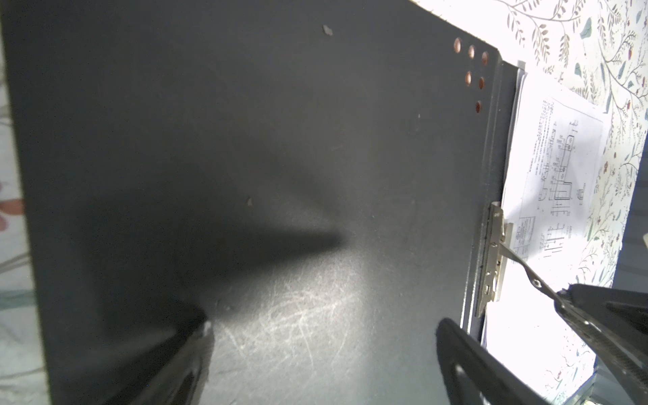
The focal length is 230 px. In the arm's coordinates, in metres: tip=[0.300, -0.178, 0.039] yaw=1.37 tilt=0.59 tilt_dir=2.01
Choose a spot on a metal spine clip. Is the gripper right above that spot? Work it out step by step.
Metal spine clip: pixel (494, 259)
Spot straight below the gripper: (300, 306)
Offset right in the image: about 0.182 m
Offset up in the image: about -0.009 m, ignoring height (the point only appears above the landing spot because of the viewpoint)
Image right, in the arm's axes = (cos(yaw), sin(yaw)) = (cos(1.37), sin(1.37)) = (0.199, 0.980)
Image up, in the arm's axes = (-sin(yaw), cos(yaw)) = (-0.980, 0.199)
Move = offset right * image right + offset up * image up = 0.182 * (0.199, 0.980) + (-0.009) * (-0.980, 0.199) = (0.045, 0.177) m
Goal = tip + move = (0.300, -0.178) + (0.045, 0.177) = (0.345, -0.001) m
Distance to move = sqrt(0.045^2 + 0.177^2) = 0.183 m
Lined up (within 0.02 m)? 0.183 >= 0.02, so no
